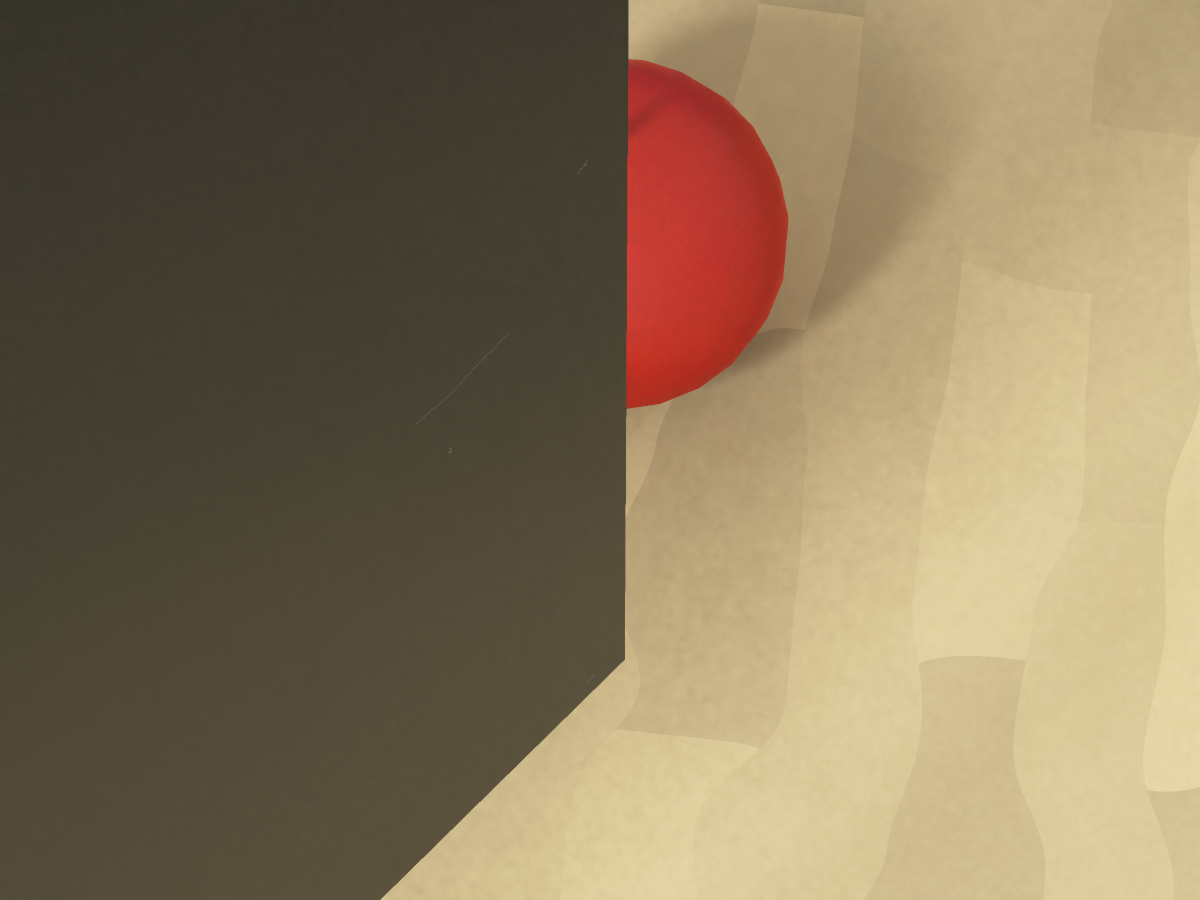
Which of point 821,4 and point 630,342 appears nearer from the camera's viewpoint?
point 630,342

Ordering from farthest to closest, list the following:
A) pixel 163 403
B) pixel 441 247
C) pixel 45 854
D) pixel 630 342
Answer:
1. pixel 630 342
2. pixel 45 854
3. pixel 441 247
4. pixel 163 403

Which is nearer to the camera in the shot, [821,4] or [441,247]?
[441,247]

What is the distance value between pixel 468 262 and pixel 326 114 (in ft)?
0.141

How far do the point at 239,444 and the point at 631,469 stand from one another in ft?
1.008

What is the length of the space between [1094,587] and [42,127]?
37.8cm

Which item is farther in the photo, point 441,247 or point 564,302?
point 564,302

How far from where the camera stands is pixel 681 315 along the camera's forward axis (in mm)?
567

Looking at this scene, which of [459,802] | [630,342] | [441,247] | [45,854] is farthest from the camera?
[630,342]

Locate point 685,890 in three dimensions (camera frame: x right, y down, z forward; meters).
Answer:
(0.014, 0.073, 0.566)

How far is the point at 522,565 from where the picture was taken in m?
0.375

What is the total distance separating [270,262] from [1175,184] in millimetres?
376

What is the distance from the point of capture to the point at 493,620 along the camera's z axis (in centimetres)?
38.0

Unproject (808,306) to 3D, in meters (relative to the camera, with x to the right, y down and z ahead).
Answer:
(0.038, -0.026, 0.616)

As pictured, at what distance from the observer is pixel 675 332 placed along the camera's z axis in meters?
0.568

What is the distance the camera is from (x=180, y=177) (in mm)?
257

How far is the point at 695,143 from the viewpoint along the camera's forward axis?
56.9 centimetres

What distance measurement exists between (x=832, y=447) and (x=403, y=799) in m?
0.221

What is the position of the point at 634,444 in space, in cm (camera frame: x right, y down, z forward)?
(0.6, -0.1, 60.4)

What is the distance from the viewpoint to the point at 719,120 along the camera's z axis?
57.5cm

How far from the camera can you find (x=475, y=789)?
41.6 centimetres

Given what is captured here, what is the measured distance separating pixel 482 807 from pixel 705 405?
3.38 inches

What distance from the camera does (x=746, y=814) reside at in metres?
0.572
